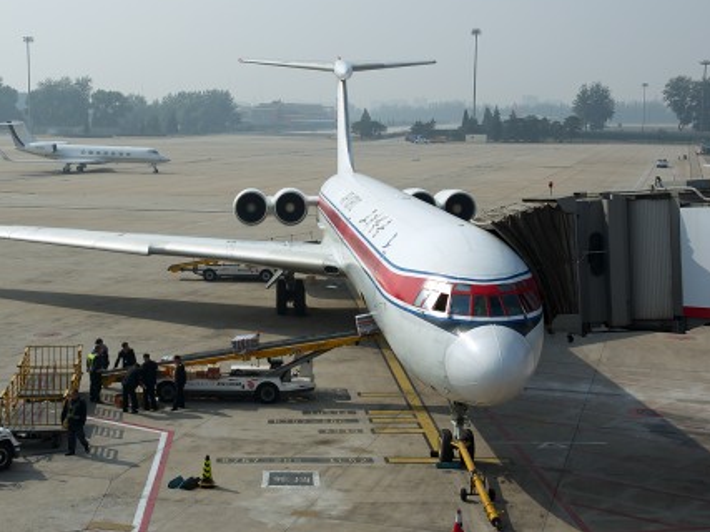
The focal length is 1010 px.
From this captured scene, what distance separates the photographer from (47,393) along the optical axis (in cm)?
2061

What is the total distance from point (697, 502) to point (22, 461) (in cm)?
1168

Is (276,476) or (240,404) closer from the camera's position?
(276,476)

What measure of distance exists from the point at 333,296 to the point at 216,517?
61.9 ft

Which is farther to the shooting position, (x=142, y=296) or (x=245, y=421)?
(x=142, y=296)

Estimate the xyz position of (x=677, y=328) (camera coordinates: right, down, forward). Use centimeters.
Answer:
(558, 108, 1796)

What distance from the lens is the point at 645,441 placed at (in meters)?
19.9

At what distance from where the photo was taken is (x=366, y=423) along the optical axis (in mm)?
20643

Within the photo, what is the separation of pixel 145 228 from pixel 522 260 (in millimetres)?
35908

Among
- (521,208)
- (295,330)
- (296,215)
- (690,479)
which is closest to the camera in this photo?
(690,479)

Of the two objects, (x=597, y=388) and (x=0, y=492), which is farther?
(x=597, y=388)

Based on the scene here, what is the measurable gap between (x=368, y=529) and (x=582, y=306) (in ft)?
18.7

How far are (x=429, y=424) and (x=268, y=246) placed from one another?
1098 centimetres

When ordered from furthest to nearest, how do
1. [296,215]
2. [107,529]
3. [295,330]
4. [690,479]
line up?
[296,215]
[295,330]
[690,479]
[107,529]

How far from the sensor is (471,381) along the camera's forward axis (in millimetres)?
15336

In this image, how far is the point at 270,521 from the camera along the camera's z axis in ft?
50.9

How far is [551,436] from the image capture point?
20042 millimetres

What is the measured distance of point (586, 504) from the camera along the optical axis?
16.5 meters

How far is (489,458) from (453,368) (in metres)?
3.71

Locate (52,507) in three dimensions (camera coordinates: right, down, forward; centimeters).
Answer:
(-482, 386, 1592)

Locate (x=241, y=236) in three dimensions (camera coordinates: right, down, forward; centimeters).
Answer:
(-539, -139, 4793)

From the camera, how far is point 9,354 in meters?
25.8

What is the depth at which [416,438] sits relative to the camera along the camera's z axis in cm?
1977
